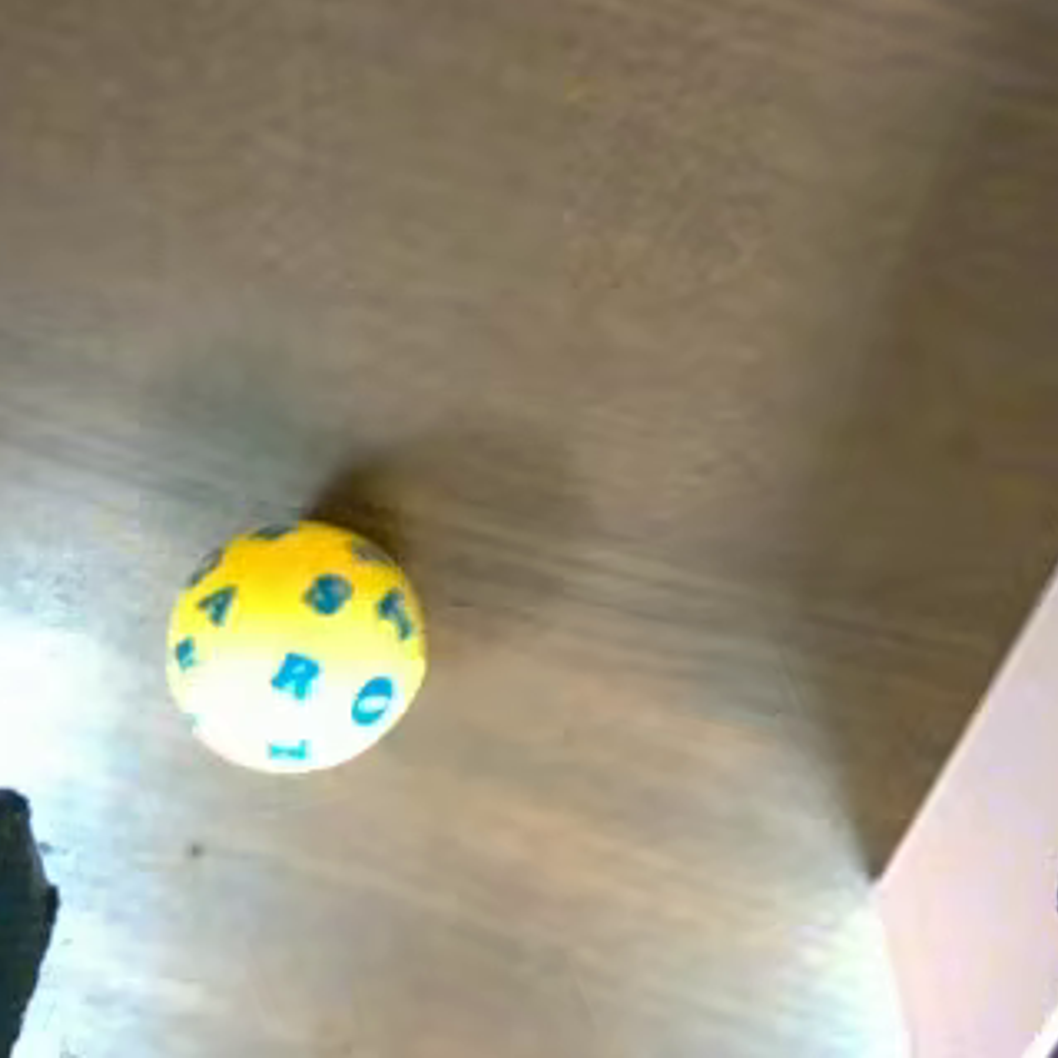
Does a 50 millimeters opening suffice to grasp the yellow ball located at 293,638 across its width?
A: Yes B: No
B: No
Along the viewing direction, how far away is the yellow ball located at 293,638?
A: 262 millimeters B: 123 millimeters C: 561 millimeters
A: 262 millimeters
